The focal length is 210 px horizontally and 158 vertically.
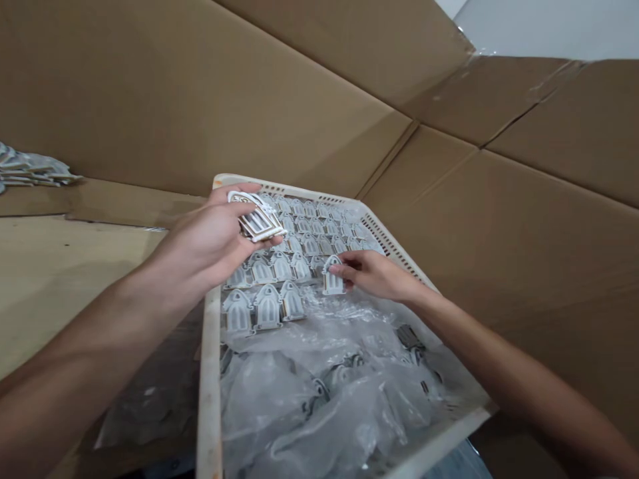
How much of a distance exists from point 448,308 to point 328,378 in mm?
184

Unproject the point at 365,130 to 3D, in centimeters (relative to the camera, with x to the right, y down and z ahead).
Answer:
(12.1, -38.2, 56.2)

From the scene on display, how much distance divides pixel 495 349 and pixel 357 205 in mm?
511

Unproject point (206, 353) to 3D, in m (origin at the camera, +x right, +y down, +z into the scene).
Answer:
(-0.105, 0.141, 0.196)

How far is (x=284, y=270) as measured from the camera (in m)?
0.362

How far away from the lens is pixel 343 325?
12.61 inches

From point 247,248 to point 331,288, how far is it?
15.8cm

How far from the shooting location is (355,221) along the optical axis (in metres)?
0.614

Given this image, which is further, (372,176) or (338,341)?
(372,176)

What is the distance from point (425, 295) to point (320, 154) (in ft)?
1.806

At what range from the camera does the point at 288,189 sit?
0.539m

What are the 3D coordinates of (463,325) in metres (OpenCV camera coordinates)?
(0.159, 0.126, 0.231)

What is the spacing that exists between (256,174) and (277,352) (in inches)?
21.95

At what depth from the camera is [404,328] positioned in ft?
1.226

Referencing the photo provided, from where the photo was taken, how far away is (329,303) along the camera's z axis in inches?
13.75

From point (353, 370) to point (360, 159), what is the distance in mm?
648

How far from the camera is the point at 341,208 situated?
623 millimetres

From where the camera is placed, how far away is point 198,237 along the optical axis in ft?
0.480

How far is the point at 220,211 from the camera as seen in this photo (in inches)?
6.57
